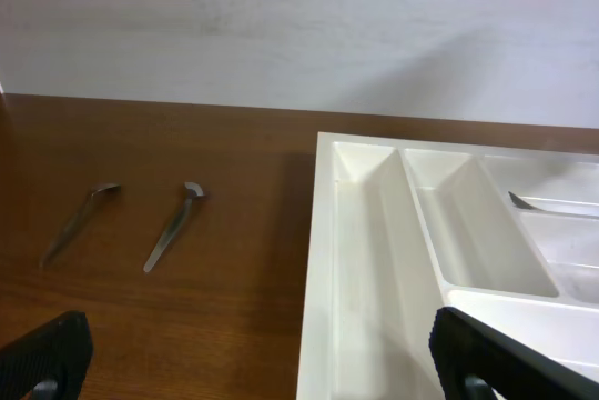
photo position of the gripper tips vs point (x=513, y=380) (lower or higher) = higher
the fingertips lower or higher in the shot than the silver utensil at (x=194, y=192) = lower
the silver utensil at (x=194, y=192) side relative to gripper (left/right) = left
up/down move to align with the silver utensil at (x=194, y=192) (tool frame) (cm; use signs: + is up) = -10.1
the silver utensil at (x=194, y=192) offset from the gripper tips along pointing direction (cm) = 30.3
